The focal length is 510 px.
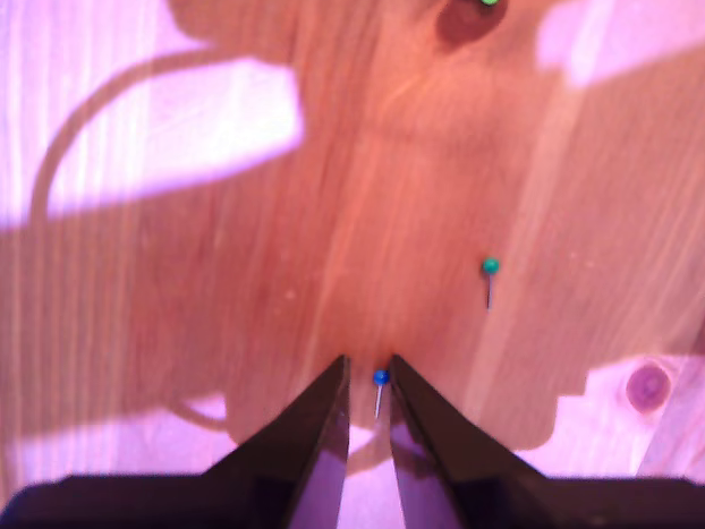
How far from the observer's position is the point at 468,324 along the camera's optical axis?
12.8 centimetres

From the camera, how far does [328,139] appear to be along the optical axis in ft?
0.379

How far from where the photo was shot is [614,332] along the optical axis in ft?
0.419

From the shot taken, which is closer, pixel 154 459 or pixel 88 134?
pixel 88 134

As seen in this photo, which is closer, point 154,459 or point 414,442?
point 414,442

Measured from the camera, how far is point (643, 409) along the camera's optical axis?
0.439ft

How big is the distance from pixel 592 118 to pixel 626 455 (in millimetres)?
90

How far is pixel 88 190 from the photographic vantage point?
12.0 cm

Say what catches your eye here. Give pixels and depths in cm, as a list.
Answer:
- blue pin [379, 378]: 13.1 cm
- dark green pin [490, 267]: 12.1 cm

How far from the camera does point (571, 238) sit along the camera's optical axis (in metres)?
0.121

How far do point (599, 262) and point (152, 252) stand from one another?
10.7 centimetres

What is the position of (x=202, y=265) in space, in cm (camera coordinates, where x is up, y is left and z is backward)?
(0.0, 3.6, -12.5)

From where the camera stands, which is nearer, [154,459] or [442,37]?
[442,37]

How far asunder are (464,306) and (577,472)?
2.33 inches

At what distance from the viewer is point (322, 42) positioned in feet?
0.360

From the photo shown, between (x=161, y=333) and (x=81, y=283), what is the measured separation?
0.022 meters

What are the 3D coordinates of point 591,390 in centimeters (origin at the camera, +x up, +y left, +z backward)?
(-3.3, -6.2, -13.2)

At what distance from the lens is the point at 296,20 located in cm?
10.9
